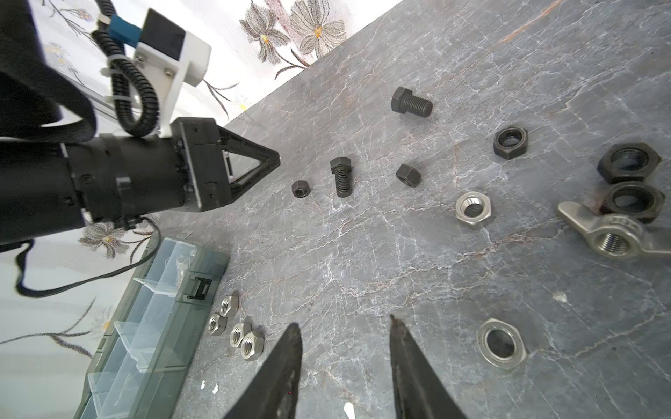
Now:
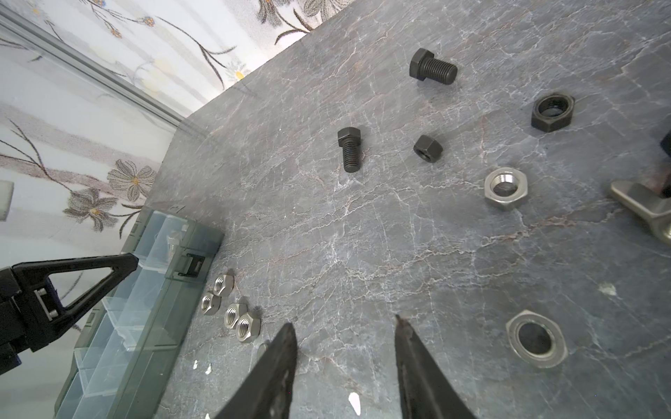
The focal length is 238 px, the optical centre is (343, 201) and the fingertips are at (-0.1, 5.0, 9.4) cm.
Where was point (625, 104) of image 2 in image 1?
[569, 135]
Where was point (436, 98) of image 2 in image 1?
[415, 129]
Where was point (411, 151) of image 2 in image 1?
[395, 177]
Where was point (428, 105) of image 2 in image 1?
[409, 136]
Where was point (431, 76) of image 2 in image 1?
[410, 110]
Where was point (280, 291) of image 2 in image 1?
[282, 310]
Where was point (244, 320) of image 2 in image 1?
[248, 339]
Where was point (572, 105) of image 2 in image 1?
[525, 136]
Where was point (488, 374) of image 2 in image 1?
[464, 378]
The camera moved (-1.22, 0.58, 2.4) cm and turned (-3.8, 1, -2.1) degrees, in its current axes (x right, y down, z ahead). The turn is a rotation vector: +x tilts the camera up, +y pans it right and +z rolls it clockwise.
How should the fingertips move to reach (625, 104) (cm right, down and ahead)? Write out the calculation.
Same point in image 1: (569, 135)
Lens distortion: small
With the camera's turn undone = (569, 135) rotated by (3.8, -1, 2.1) degrees = (568, 127)
Parallax in x = 568 − 625 = -57 px
Pixels from centre = 568 − 343 = 225 px
Depth = (focal length × move right − pixels from centre × move ahead) / parallax = (238 × (-1.22) − 225 × 2.4) / (-57) = (-290.36 − 540) / (-57) = -830.36 / (-57) = 14.6 cm
Right of the camera ≈ 17.4 cm
Down from the camera ≈ -5.6 cm
Offset = (right, down, depth) − fingertips = (17.4, -5.6, 14.6) − (-0.1, 5.0, 9.4) = (17.5, -10.6, 5.2) cm
If I closed now, would that point be between the fingertips? no
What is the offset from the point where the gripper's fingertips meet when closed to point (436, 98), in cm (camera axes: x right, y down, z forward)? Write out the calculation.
Same point in image 1: (415, 129)
Lens distortion: small
With the camera's turn undone = (415, 129) rotated by (3.8, -1, 2.1) degrees = (415, 115)
Parallax in x = 415 − 436 = -21 px
Pixels from centre = 415 − 343 = 72 px
Depth = (focal length × move right − pixels from centre × move ahead) / parallax = (238 × (-1.22) − 72 × 2.4) / (-21) = (-290.36 − 172.8) / (-21) = -463.16 / (-21) = 22.1 cm
Right of the camera ≈ 8.5 cm
Down from the camera ≈ -8.9 cm
Offset = (right, down, depth) − fingertips = (8.5, -8.9, 22.1) − (-0.1, 5.0, 9.4) = (8.6, -13.9, 12.7) cm
If I closed now, would that point be between the fingertips? no
